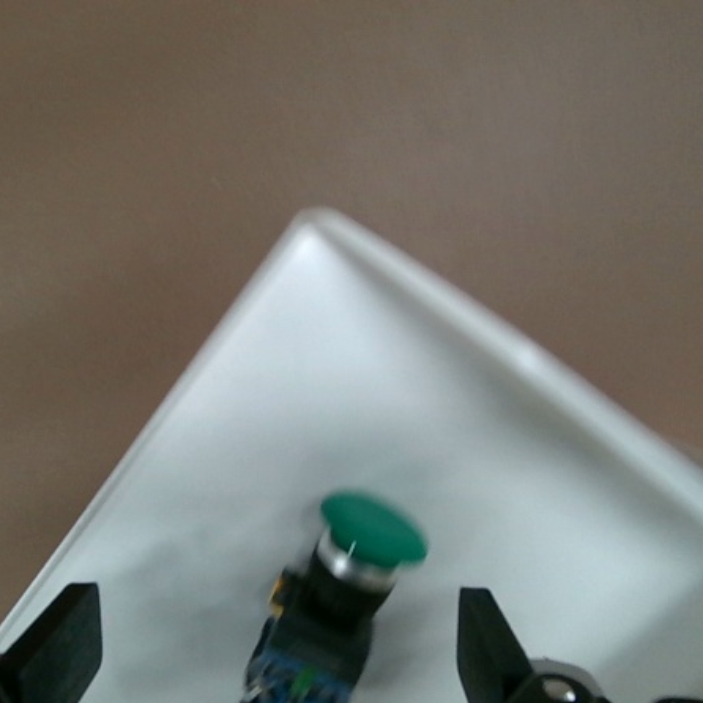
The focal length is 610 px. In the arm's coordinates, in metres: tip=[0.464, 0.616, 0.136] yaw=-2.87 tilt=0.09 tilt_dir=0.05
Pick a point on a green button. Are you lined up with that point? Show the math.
Green button: pixel (372, 531)
Going straight down, the gripper lands at: (322, 484)
Offset right in the image ≈ 0.022 m
Offset up in the image ≈ -0.012 m
Image right, in the arm's axes = (cos(yaw), sin(yaw)) = (cos(-2.87), sin(-2.87)) = (-0.963, -0.268)
Image up, in the arm's axes = (-sin(yaw), cos(yaw)) = (0.268, -0.963)
Move = offset right * image right + offset up * image up = 0.022 * (-0.963, -0.268) + (-0.012) * (0.268, -0.963) = (-0.024, 0.006) m
Target = tip + move = (0.464, 0.616) + (-0.024, 0.006) = (0.440, 0.622) m
Distance to move = sqrt((-0.024)^2 + 0.006^2) = 0.025 m
Lined up (within 0.02 m)? 0.025 >= 0.02, so no
